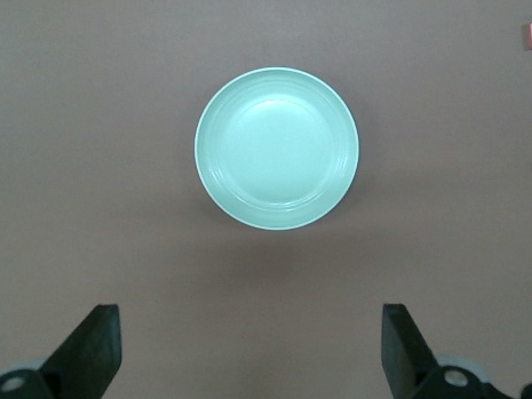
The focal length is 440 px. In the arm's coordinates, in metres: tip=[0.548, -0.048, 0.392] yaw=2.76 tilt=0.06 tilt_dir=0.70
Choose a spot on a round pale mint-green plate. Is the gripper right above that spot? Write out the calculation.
Round pale mint-green plate: at (275, 134)
Spot straight below the gripper: (281, 151)
Offset right in the picture ≈ -0.007 m
Offset up in the picture ≈ 0.021 m
Picture right, in the arm's axes = (cos(yaw), sin(yaw)) = (cos(2.76), sin(2.76)) = (-0.928, 0.372)
Picture up, in the arm's axes = (-sin(yaw), cos(yaw)) = (-0.372, -0.928)
Move = offset right × picture right + offset up × picture up = -0.007 × (-0.928, 0.372) + 0.021 × (-0.372, -0.928) = (-0.001, -0.022) m
Goal = tip + move = (0.548, -0.048) + (-0.001, -0.022) = (0.547, -0.070) m
Distance to move = √((-0.001)² + (-0.022)²) = 0.022 m
Lined up (within 0.02 m)? 0.022 ≥ 0.02, so no
